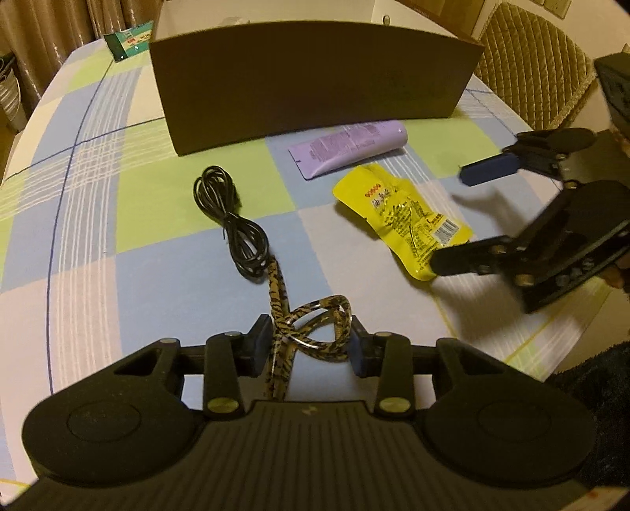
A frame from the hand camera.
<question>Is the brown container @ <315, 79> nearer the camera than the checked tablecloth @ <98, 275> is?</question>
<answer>No</answer>
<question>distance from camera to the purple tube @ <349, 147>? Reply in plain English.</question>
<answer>The distance from the camera to the purple tube @ <349, 147> comes out to 23.5 cm.</answer>
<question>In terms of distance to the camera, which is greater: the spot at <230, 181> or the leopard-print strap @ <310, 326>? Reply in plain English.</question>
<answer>Looking at the spot at <230, 181> and the leopard-print strap @ <310, 326>, the one further back is the spot at <230, 181>.</answer>
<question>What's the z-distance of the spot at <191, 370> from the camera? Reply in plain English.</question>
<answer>The spot at <191, 370> sits 8.7 cm from the camera.</answer>
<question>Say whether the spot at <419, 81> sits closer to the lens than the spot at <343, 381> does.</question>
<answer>No</answer>
